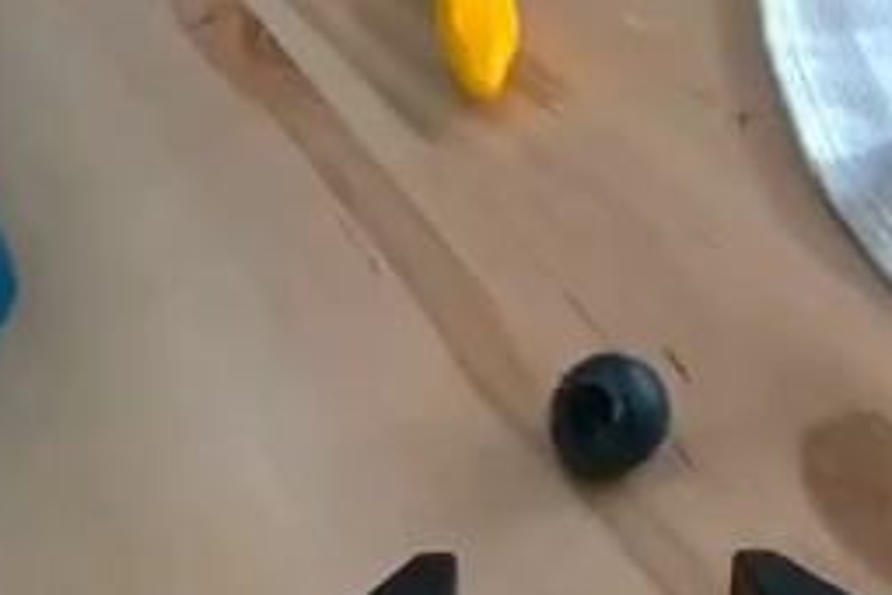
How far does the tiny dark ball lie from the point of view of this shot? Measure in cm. around 14.0 cm
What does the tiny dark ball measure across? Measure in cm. around 1.5 cm
